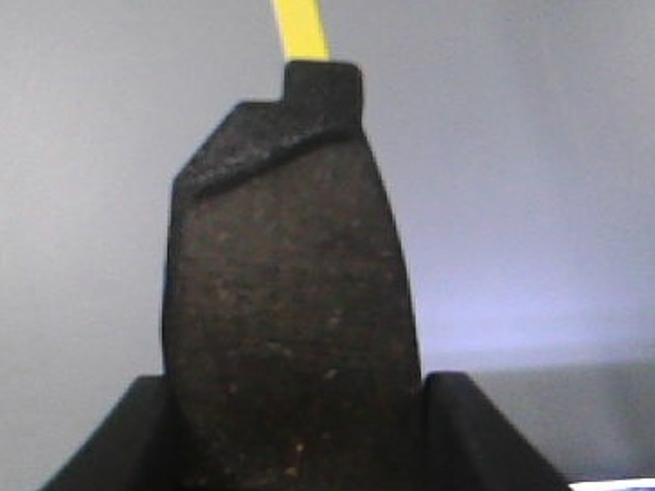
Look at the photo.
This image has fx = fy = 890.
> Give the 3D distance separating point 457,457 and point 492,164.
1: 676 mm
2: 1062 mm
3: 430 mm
2
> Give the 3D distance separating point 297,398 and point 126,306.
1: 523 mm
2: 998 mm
2
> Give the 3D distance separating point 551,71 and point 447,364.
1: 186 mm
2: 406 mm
2
